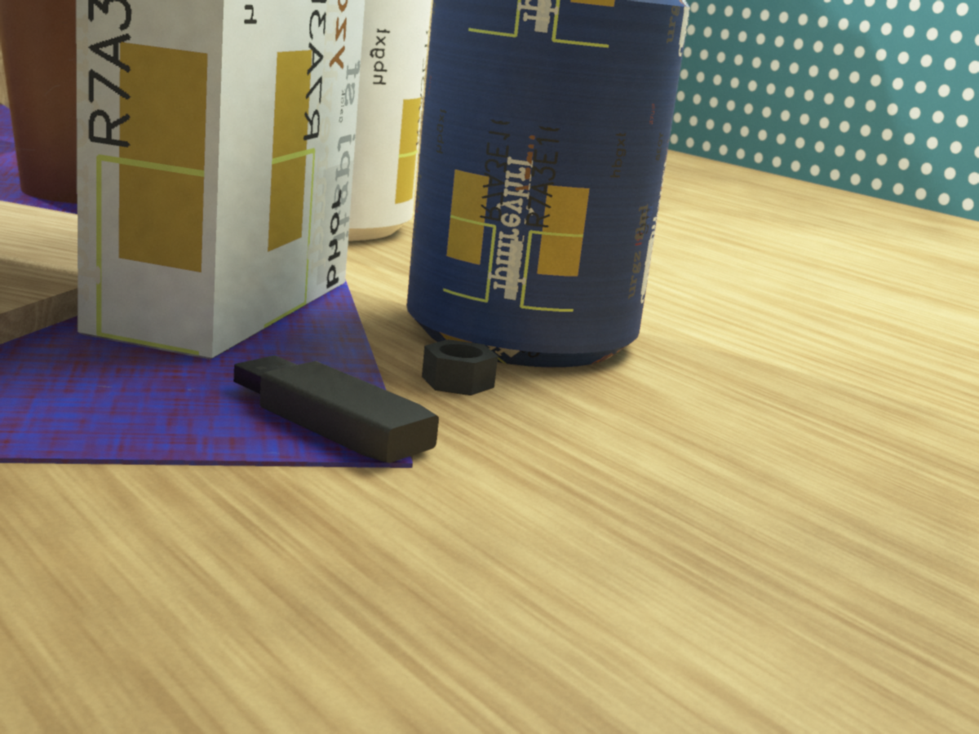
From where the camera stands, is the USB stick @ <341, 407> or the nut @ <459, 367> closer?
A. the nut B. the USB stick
B

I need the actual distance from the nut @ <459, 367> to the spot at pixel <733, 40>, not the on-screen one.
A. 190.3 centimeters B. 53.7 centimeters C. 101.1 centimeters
B

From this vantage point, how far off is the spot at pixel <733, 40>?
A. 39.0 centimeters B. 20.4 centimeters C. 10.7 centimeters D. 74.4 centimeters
D

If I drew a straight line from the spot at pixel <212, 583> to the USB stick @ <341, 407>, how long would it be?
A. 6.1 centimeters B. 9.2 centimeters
A

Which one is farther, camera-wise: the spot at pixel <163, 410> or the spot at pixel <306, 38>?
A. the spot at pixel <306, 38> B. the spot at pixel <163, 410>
A

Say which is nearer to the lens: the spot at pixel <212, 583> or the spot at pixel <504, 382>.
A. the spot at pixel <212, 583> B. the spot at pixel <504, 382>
A

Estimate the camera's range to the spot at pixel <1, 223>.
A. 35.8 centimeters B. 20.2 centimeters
A

